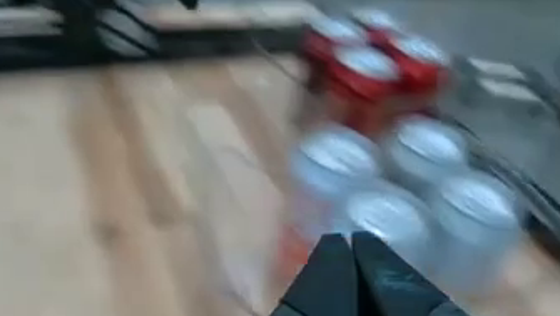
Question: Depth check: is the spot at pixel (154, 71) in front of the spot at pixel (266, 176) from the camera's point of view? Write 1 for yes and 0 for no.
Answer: 0

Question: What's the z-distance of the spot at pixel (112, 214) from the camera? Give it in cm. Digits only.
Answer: 47.8

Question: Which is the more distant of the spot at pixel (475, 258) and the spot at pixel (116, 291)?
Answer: spot at pixel (116, 291)

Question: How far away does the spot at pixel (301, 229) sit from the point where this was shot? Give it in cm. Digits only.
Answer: 39.8

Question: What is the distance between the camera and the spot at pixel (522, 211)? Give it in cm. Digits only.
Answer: 36.7

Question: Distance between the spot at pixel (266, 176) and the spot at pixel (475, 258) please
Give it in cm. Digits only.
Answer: 25.3

